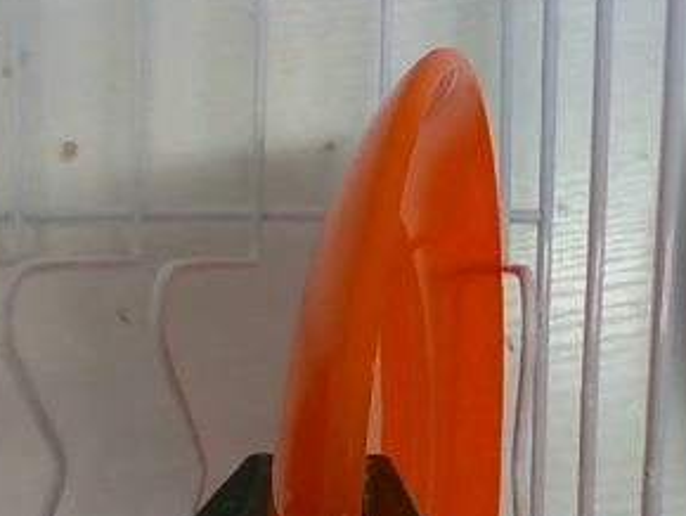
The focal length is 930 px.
Q1. How far does the point at (523, 431) lie from the point of view of this shot? Use millimeters. A rough figure will do. Just the number.
A1. 252

Q2. Quick check: how far is the point at (523, 431) from the point at (147, 114)? Use millimeters. A rough figure will do. Just the number.
A2. 133

Q3. Give me the range from the camera to the point at (549, 261). Use millimeters. A rough figure will do. Just the number.
A3. 253

Q4. Measure the straight-line distance from the point at (204, 150) to the point at (79, 405). Use millimeters. A rough figure will do. Just the number.
A4. 77

